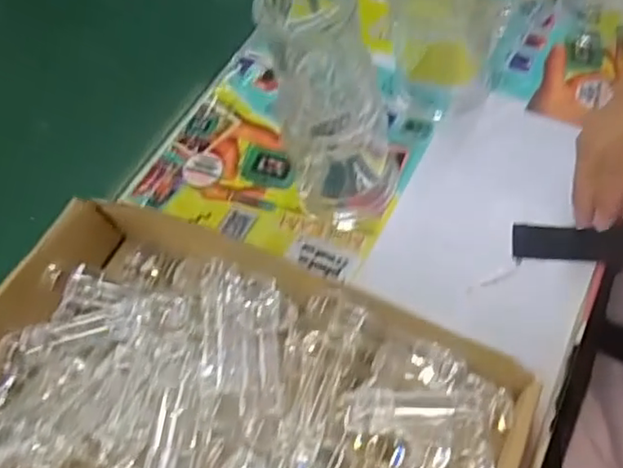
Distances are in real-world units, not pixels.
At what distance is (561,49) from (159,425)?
39.2cm

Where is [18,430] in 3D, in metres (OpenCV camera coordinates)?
(-0.154, 0.104, 0.385)

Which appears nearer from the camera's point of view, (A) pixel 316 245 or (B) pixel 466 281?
(A) pixel 316 245

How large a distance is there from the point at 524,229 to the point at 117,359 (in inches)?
10.30

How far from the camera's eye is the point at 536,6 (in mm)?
482

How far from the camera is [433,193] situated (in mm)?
487

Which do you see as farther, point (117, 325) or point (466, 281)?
point (466, 281)

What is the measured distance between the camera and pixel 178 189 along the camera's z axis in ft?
1.56

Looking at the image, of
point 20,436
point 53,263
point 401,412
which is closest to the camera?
point 401,412

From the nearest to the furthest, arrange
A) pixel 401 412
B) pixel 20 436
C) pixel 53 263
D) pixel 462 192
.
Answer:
pixel 401 412, pixel 20 436, pixel 53 263, pixel 462 192

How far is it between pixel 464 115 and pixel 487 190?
0.06 metres

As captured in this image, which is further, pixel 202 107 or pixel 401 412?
pixel 202 107

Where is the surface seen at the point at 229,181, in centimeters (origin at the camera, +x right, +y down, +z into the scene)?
(-5.7, -4.0, 47.4)

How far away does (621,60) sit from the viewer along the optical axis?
46.4 centimetres

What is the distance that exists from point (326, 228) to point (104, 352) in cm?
15.2

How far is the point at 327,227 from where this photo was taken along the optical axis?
439 mm

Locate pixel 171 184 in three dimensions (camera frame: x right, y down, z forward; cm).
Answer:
(-9.9, -3.8, 47.8)

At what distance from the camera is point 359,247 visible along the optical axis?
1.400 feet

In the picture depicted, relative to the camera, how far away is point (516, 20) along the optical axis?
0.49 meters

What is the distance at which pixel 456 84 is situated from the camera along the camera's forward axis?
1.510 ft

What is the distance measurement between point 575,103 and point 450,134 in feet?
0.33

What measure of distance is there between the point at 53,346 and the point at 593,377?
0.38m

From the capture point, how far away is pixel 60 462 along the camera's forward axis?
0.38 meters
